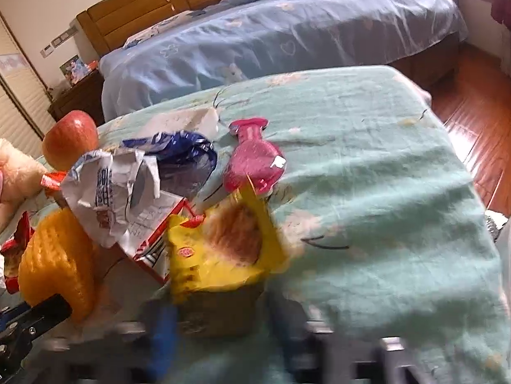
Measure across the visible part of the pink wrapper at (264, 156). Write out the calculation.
Real size ≈ 3.9 cm
Edge pixels: (231, 153), (285, 158)
Size in pixels = √((285 - 231)² + (158 - 153)²) = 54 px
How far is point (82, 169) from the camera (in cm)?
13.5
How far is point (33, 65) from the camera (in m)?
1.530
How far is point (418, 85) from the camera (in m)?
0.708
